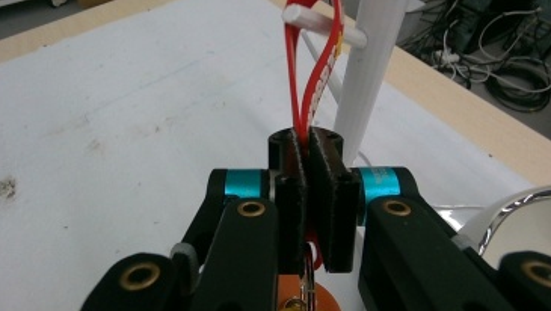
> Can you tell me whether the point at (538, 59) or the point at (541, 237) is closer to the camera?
point at (541, 237)
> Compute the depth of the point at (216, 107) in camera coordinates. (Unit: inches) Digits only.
12.1
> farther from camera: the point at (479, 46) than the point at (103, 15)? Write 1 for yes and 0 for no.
1
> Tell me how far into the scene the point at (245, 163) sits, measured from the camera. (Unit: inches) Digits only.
10.7
